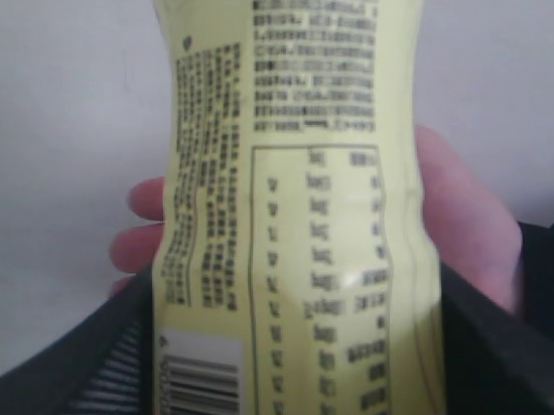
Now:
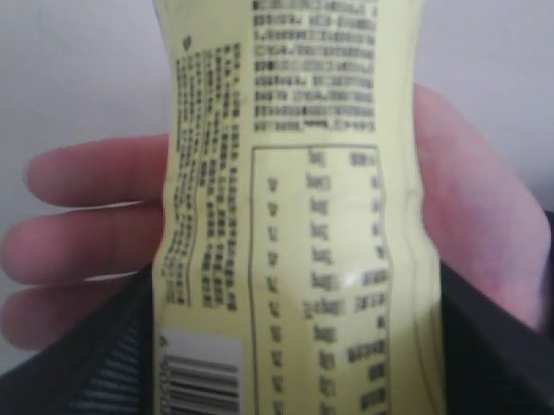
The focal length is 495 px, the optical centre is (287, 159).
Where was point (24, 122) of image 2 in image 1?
[111, 160]
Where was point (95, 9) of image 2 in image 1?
[165, 70]
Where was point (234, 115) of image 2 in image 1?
moved
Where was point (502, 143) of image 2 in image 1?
[503, 168]
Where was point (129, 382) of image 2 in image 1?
on the gripper
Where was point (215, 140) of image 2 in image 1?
moved
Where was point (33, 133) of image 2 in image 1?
[118, 168]
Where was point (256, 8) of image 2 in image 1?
moved
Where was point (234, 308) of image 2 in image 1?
moved
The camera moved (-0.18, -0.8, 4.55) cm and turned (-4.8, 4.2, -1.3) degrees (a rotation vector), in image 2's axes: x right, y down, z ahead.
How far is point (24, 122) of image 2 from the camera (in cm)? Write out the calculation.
Match in image 1: (111, 160)
Lens distortion: small
Without the rotation = (111, 160) rotated by (4.8, -4.2, 1.3) degrees = (69, 113)
Disparity in x = 69 - 24 = 45 px
Pixels from centre = 69 - 287 = -218 px
Depth = (focal length × move right - pixels from centre × move ahead) / disparity = (495 × (-0.18) - (-218) × 4.55) / 45 = (-89.1 - (-991.9)) / 45 = 902.8 / 45 = 20.1 cm
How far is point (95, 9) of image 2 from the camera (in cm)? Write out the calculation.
Match in image 1: (165, 70)
Lens distortion: small
Without the rotation = (165, 70) rotated by (4.8, -4.2, 1.3) degrees = (126, 21)
Disparity in x = 126 - 95 = 31 px
Pixels from centre = 126 - 287 = -161 px
Depth = (focal length × move right - pixels from centre × move ahead) / disparity = (495 × (-0.18) - (-161) × 4.55) / 31 = (-89.1 - (-732.55)) / 31 = 643.45 / 31 = 20.8 cm
